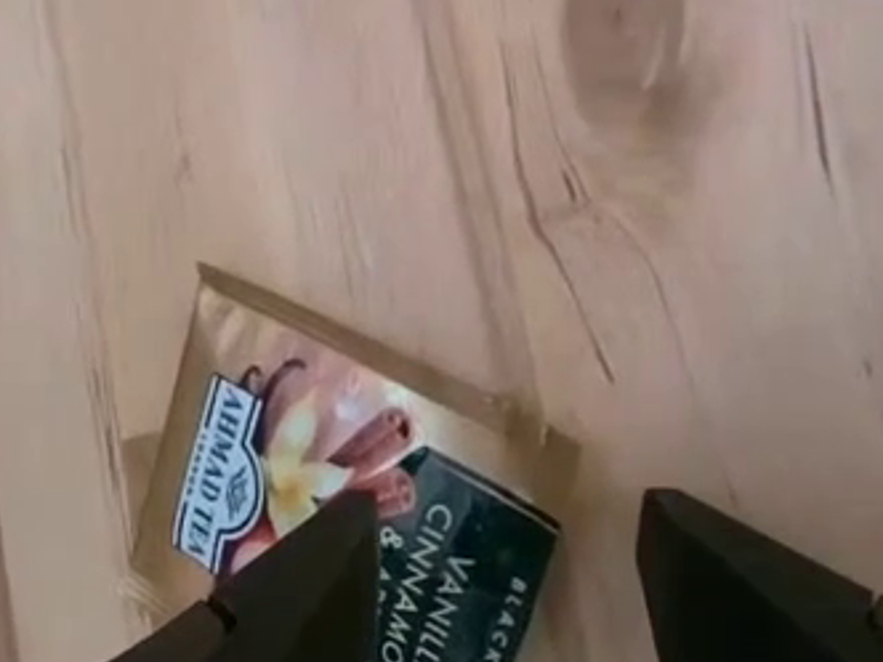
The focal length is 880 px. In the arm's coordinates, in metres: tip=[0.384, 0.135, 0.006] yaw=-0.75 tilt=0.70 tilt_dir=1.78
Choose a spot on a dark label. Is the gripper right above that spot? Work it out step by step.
Dark label: pixel (458, 591)
Going straight down, the gripper lands at: (564, 515)
Gap right in the picture ≈ -0.015 m
Gap up in the picture ≈ -0.012 m
Picture right, in the arm's axes = (cos(yaw), sin(yaw)) = (cos(-0.75), sin(-0.75)) = (0.732, -0.682)
Picture up, in the arm's axes = (-sin(yaw), cos(yaw)) = (0.682, 0.732)
Move = gap right × picture right + gap up × picture up = -0.015 × (0.732, -0.682) + (-0.012) × (0.682, 0.732) = (-0.019, 0.001) m
New position = tip + move = (0.384, 0.135) + (-0.019, 0.001) = (0.365, 0.136) m
Distance to move = √((-0.019)² + 0.001²) = 0.019 m
Lined up (within 0.02 m)? 0.019 < 0.02, so yes
